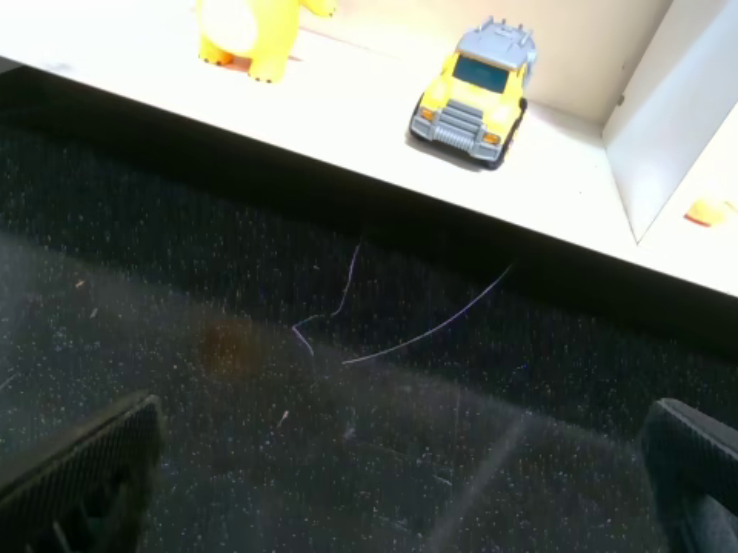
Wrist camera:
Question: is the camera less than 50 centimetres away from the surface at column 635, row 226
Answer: Yes.

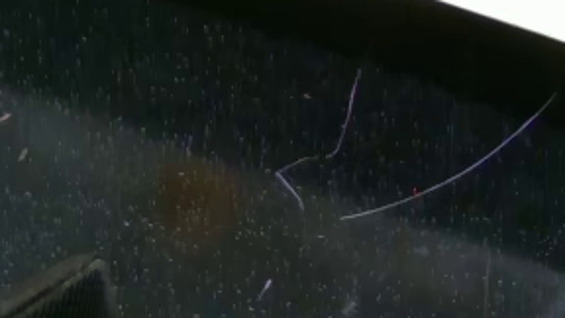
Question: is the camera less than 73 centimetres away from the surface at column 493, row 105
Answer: Yes.

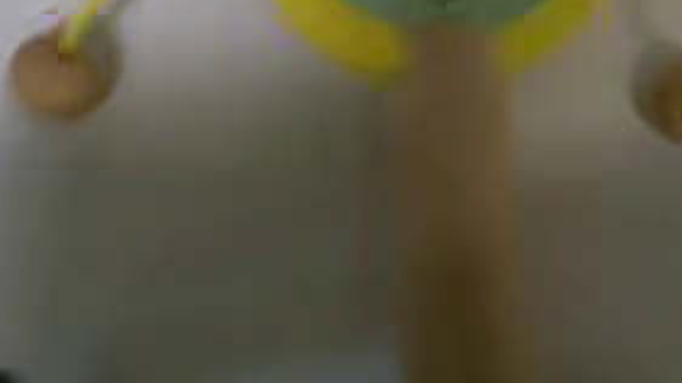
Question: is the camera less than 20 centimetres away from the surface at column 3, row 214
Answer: Yes.

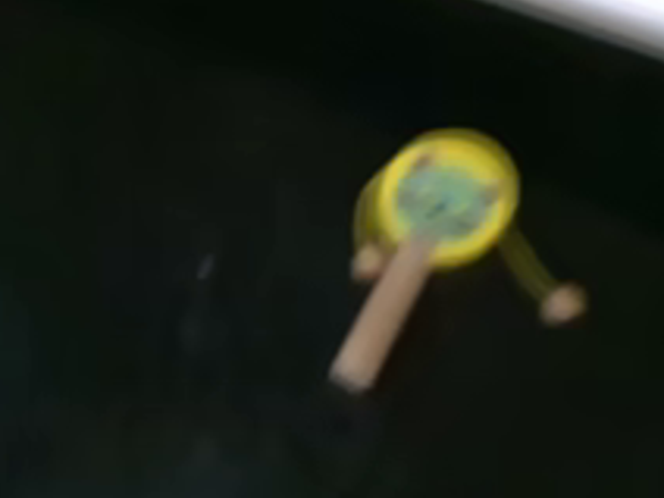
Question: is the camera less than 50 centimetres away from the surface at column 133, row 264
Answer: Yes.

